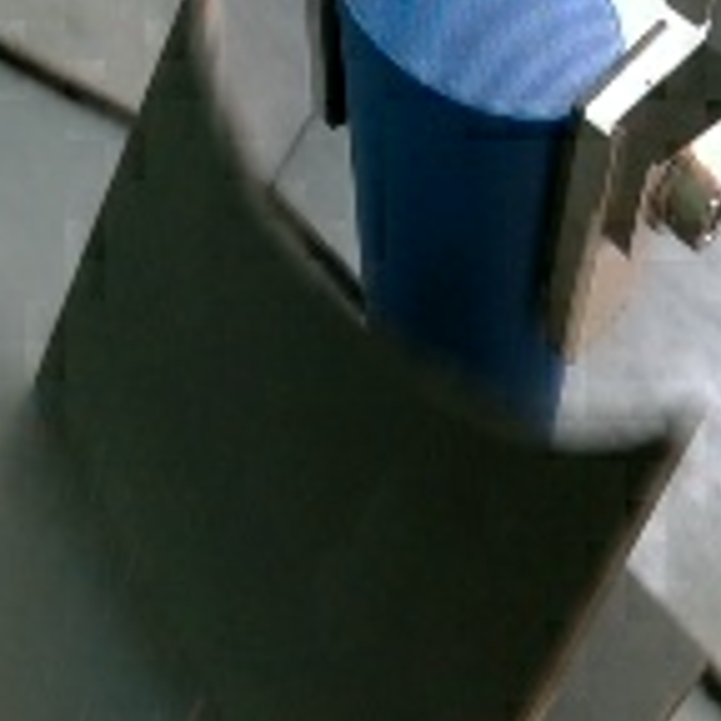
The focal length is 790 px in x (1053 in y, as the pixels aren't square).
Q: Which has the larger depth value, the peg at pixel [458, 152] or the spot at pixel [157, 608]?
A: The spot at pixel [157, 608]
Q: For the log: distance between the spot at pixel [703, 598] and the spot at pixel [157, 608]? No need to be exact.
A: Around 24 centimetres
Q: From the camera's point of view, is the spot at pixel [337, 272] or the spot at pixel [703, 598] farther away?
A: The spot at pixel [337, 272]
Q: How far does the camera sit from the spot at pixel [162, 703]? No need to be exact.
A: Around 13 centimetres
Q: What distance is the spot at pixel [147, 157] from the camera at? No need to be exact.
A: Around 16 centimetres
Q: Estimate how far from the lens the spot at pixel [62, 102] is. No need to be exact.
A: Around 36 centimetres
